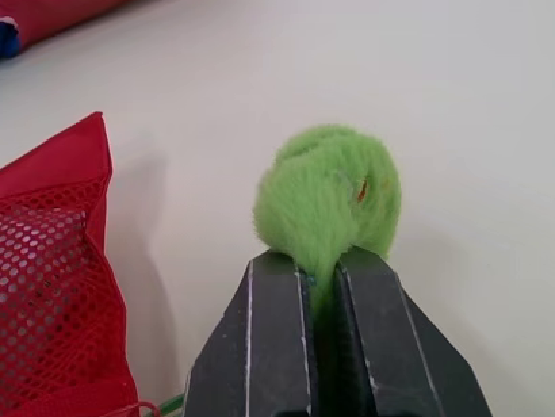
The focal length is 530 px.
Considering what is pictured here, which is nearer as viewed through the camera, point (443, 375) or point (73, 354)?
point (443, 375)

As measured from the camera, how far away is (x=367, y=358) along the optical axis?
0.206 ft

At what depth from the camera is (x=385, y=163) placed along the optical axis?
3.76 inches

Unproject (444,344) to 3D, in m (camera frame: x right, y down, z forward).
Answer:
(0.021, 0.017, 0.066)

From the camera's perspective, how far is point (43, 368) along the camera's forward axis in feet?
0.448

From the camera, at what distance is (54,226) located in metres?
0.168

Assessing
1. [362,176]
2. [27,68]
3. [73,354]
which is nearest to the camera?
[362,176]

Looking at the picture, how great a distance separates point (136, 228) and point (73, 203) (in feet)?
0.086

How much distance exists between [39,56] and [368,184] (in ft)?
1.263

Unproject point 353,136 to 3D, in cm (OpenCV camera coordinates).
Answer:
(1.4, -1.3, 9.5)

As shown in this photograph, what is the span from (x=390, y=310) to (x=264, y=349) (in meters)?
0.018

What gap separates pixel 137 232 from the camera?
198 millimetres

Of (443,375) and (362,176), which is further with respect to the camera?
(362,176)

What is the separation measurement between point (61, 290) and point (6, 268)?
1.8 cm

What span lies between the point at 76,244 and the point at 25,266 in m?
0.018

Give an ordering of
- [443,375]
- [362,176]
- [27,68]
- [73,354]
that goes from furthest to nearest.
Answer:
[27,68] → [73,354] → [362,176] → [443,375]

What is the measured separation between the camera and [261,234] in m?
0.088

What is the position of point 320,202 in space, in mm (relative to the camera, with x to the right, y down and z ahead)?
(7, -1, 85)

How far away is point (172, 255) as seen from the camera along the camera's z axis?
18.3cm

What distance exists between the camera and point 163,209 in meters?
0.205

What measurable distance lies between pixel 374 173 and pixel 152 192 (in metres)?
0.140

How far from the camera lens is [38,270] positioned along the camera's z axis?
0.154 meters

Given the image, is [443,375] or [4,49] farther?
[4,49]
